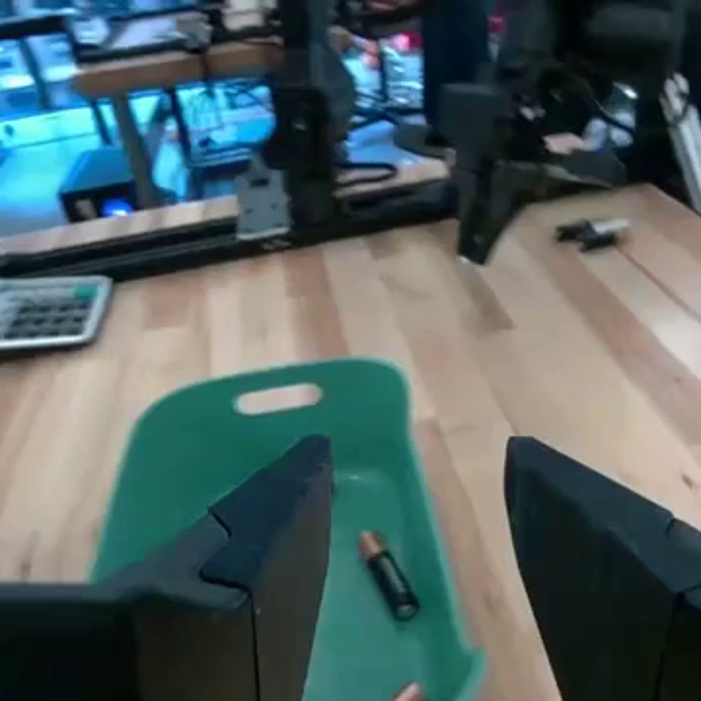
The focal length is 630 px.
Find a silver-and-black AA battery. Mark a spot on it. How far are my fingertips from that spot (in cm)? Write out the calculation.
Where the fingertips would meet: pixel (426, 467), depth ≈ 11.0 cm
Silver-and-black AA battery: pixel (386, 573), depth ≈ 31.1 cm
Ahead = object depth - fingertip depth = 31.1 - 11.0 = 20.1 cm
Right of the fingertips ≈ -0.1 cm
Down from the fingertips ≈ 8.8 cm
Total distance = √(ahead² + right² + down²) = √(20.1² + (-0.1)² + 8.8²) = 21.9 cm
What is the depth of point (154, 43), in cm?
182.1
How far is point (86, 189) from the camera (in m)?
1.987
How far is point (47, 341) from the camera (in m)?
0.535
